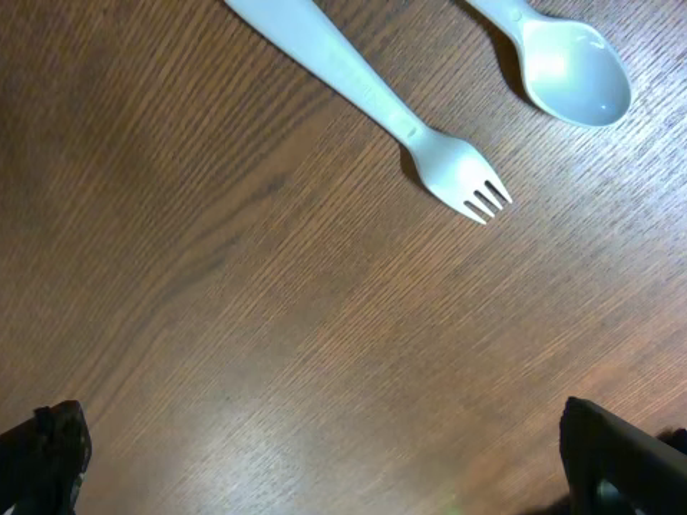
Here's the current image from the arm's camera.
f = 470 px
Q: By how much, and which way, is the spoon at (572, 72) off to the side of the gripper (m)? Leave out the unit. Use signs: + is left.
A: -0.104
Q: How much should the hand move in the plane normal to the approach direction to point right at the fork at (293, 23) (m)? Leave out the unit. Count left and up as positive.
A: [0.008, 0.079]
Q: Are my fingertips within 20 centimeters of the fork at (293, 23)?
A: yes
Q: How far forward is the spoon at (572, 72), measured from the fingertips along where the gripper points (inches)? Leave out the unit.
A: 5.1
